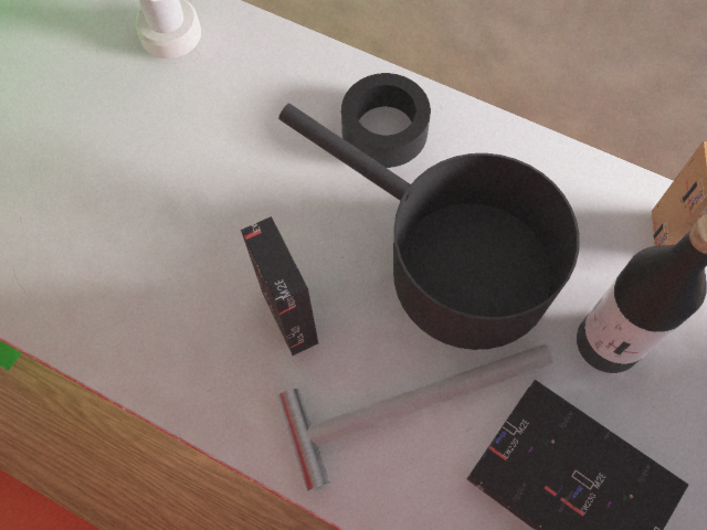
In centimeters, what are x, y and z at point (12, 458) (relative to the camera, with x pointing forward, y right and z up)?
(163.5, -72.3, -41.1)

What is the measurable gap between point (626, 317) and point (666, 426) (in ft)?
0.62

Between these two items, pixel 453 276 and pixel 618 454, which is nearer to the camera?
pixel 618 454

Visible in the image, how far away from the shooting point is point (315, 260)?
3.113 feet

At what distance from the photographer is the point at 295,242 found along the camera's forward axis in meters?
0.96

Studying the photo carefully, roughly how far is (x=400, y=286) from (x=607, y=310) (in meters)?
0.23

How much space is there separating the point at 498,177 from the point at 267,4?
33.16 inches

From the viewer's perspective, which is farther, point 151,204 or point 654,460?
point 151,204

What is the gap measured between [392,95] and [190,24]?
0.30 m

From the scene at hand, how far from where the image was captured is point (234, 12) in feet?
3.62

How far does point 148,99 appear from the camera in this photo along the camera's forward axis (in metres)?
1.05

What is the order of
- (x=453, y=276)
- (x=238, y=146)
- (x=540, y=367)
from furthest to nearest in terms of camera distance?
(x=238, y=146)
(x=453, y=276)
(x=540, y=367)

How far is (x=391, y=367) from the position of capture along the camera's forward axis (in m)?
0.89

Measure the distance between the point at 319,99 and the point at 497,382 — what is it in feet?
1.47

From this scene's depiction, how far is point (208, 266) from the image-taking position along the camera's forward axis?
0.95m

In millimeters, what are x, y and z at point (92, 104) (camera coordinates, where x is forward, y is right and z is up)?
(1045, -354, 218)

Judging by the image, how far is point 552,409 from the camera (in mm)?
838

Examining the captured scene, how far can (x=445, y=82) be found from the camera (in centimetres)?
148.2

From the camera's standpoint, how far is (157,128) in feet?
3.37

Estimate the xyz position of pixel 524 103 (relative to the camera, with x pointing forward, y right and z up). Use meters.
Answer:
(1.420, 0.315, 0.298)

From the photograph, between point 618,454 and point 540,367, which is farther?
point 540,367

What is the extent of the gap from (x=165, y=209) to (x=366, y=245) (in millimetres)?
261

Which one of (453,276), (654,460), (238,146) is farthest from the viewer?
(238,146)
